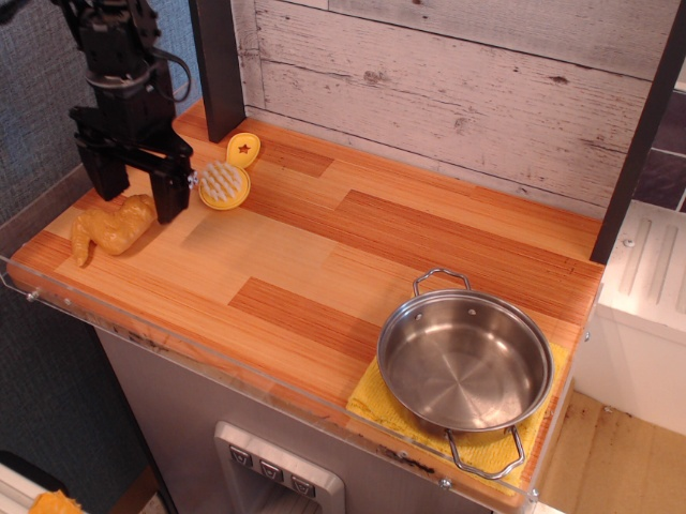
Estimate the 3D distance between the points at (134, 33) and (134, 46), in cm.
0.8
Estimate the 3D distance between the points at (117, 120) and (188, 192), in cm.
7.3
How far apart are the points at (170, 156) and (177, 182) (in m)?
0.018
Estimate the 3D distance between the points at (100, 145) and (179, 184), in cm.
6.7
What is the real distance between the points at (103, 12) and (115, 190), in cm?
14.3
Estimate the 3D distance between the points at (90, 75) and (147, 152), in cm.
6.8
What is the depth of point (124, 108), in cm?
41.9
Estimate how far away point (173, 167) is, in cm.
44.2
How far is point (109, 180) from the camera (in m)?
0.489
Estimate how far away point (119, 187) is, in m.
0.502
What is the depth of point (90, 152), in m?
0.460
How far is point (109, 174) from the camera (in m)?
0.486
